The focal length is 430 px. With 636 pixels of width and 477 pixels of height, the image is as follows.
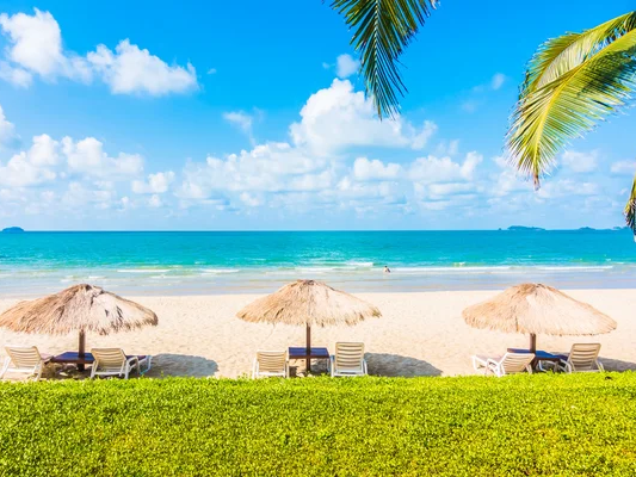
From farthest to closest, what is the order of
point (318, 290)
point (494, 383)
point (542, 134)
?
point (318, 290)
point (494, 383)
point (542, 134)

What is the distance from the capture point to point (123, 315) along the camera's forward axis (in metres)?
7.83

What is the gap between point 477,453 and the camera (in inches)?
138

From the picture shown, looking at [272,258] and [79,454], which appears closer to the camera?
[79,454]

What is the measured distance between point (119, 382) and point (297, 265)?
3620 centimetres

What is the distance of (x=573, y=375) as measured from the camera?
584 centimetres

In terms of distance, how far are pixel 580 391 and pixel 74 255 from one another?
59.3m

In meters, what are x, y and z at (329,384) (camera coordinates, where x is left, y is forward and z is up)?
(-0.13, 4.93, -1.67)

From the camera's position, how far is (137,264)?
4225 centimetres

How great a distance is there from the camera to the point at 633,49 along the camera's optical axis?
13.4 ft

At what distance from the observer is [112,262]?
146ft

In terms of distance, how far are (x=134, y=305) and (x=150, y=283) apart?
60.5 ft

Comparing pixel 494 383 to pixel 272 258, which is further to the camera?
pixel 272 258

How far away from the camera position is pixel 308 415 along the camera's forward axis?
404 centimetres

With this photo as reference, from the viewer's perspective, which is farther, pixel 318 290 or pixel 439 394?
pixel 318 290

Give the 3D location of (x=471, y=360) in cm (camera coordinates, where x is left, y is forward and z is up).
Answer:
(-325, 926, -260)

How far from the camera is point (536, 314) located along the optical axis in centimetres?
814

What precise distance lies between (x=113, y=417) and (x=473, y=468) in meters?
3.12

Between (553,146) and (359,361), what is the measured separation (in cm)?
529

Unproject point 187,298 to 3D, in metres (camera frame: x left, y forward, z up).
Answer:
(5.45, 17.82, -2.53)

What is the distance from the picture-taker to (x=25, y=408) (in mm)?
3971

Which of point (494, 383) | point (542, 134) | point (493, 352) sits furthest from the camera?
point (493, 352)

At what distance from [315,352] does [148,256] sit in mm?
49351
